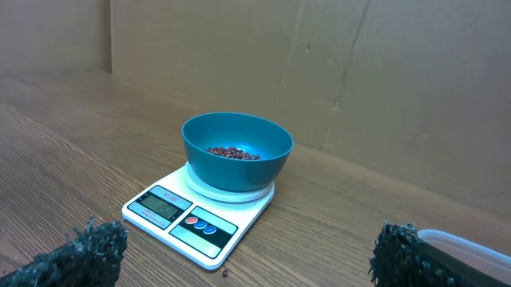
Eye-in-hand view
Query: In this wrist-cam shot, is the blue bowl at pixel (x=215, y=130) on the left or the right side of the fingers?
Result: left
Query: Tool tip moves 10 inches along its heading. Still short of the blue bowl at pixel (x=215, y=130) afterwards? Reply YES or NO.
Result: YES
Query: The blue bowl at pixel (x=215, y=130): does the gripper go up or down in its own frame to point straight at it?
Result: down
